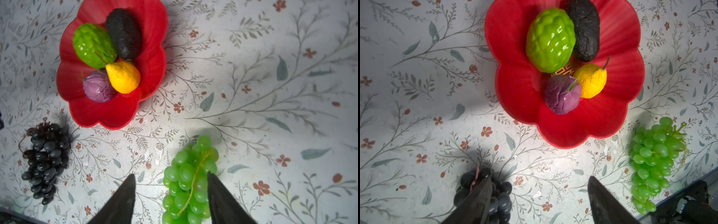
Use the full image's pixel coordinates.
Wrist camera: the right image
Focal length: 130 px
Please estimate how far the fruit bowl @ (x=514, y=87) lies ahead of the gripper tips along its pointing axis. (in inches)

4.6

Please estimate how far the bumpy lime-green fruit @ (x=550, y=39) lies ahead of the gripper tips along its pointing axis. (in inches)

4.4

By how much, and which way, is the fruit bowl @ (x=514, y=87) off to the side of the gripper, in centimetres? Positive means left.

3.3

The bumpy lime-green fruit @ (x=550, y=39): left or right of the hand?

right

